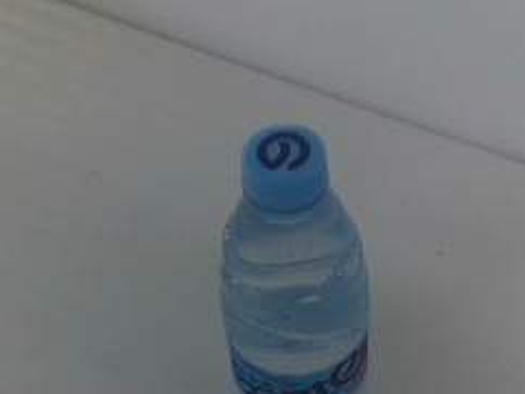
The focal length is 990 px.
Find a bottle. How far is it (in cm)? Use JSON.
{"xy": [292, 250], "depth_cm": 36.6}
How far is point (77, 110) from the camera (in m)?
0.611
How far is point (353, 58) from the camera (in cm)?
56.9
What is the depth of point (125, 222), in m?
0.557
